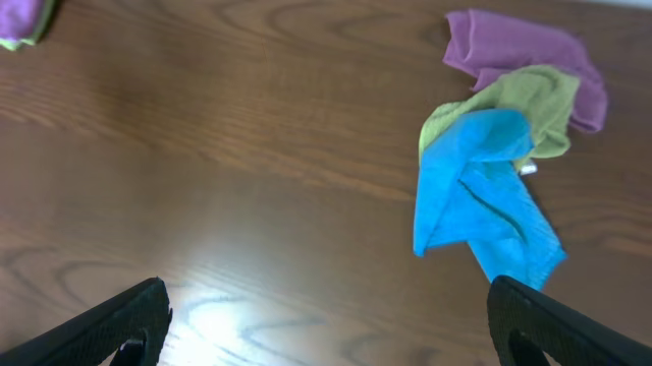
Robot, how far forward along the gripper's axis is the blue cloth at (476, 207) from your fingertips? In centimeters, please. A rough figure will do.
about 29 cm

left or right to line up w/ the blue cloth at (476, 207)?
right

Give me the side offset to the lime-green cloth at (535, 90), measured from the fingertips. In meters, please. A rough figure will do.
right 0.26 m

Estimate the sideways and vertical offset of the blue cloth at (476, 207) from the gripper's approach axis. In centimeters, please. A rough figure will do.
right 19 cm and down 13 cm

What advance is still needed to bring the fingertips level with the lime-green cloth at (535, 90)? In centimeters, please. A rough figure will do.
about 34 cm

